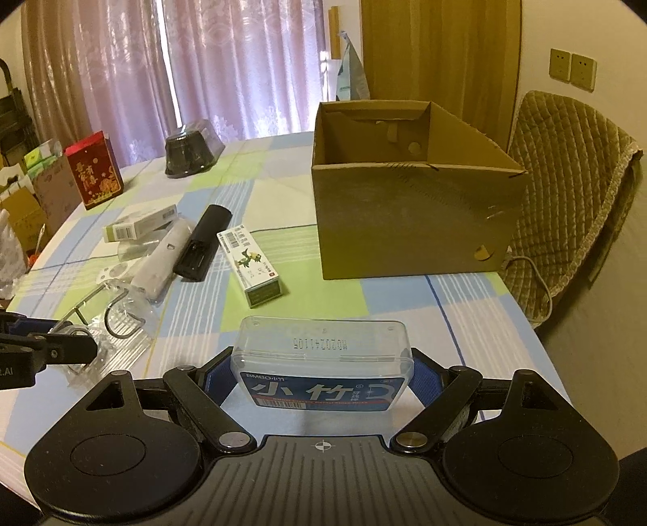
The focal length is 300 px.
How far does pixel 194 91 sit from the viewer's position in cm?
125.4

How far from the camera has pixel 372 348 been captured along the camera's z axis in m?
0.119

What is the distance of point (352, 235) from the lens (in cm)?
28.7

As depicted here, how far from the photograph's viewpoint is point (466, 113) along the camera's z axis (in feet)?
2.363

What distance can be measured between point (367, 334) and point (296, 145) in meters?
0.641

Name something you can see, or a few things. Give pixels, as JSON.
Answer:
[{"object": "clear plastic floss-pick case", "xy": [322, 360]}]

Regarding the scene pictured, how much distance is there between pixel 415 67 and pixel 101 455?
0.884 meters

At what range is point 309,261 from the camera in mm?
354

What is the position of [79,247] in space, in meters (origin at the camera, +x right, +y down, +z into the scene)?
(-0.463, -0.062, 0.432)

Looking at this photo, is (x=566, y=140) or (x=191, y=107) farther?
(x=191, y=107)

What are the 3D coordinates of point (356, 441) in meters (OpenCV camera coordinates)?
(0.007, 0.034, 0.058)

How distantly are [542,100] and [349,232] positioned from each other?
0.730m

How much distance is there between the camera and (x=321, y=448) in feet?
0.182

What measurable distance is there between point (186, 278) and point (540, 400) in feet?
1.194

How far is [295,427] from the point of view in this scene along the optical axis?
211 mm

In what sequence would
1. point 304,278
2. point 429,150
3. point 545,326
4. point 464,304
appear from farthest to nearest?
point 545,326, point 429,150, point 304,278, point 464,304

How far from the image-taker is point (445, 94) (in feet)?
2.232

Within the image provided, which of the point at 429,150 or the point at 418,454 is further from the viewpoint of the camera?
the point at 429,150
